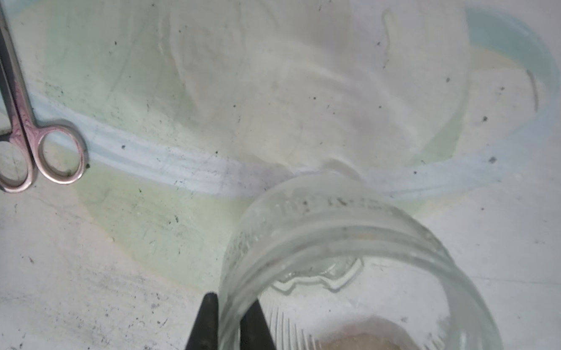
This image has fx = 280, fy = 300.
I want to know how far point (276, 106) is from the camera. Reply in plain English.
=> Point (276, 106) sits about 5.1 inches away.
Range to point (204, 329)? Reply in plain English.
=> Maybe 3.0 inches.
Point (501, 299) and point (195, 241): distance? Reply in plain English.
=> Looks like 6.3 inches.
Quick one: point (98, 341) or point (181, 48), which is farther out from the camera? Reply in plain English.
=> Point (98, 341) is the more distant one.
Kindly provide the distance between point (204, 329) and point (181, 48). Reply in plain English.
=> Approximately 4.0 inches.
Assess if point (501, 299) is at a larger distance from the camera than point (195, 241). Answer yes or no.
=> yes
What depth would a depth sensor at the camera report for point (529, 189)? Reply in plain English.
=> Looks like 6.2 inches.
Give an estimate of the distance between point (529, 189) and point (276, 106). Reply in plain English.
=> Estimated: 4.9 inches.
